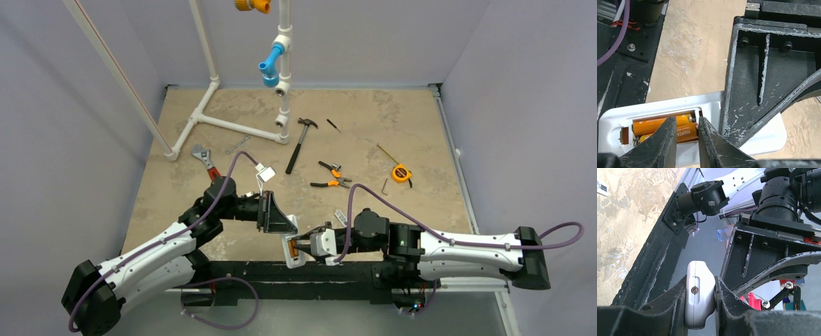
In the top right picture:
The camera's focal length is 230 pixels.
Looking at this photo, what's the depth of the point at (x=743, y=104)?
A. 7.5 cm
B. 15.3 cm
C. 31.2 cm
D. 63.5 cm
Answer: B.
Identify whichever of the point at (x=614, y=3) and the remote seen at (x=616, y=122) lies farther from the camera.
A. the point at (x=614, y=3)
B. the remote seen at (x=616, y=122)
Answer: A.
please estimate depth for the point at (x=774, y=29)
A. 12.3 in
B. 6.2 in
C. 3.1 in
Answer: B.
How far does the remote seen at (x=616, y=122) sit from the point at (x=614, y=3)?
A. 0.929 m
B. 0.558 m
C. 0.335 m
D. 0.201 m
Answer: C.
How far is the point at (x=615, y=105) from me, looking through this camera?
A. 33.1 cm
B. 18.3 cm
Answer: A.
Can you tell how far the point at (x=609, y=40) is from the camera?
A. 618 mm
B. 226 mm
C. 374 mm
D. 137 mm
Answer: C.
